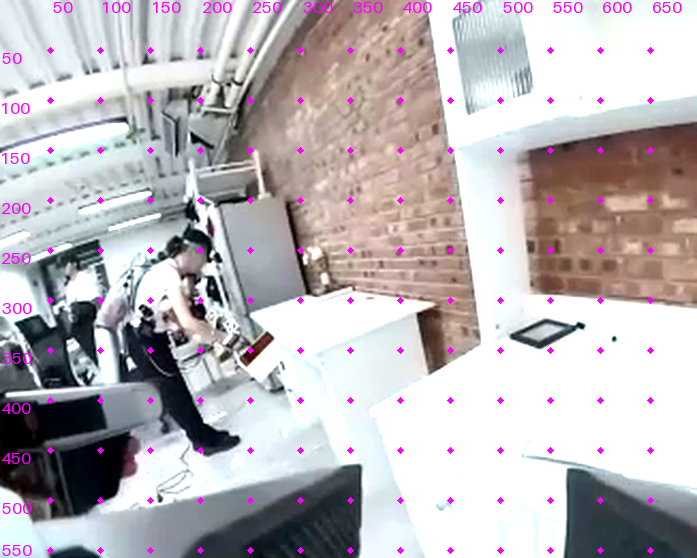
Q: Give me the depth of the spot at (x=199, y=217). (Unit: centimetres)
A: 312.0 cm.
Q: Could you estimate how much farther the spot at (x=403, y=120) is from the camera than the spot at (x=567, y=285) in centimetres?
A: 51.1 cm.
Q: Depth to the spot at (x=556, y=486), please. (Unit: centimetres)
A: 30.8 cm.
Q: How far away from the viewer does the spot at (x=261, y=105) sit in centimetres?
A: 296.1 cm.
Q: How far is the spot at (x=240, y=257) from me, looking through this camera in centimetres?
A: 261.2 cm.
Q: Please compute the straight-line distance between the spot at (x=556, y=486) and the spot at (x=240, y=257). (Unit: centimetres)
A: 258.5 cm.
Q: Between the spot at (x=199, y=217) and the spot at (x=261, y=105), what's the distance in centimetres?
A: 114.1 cm.
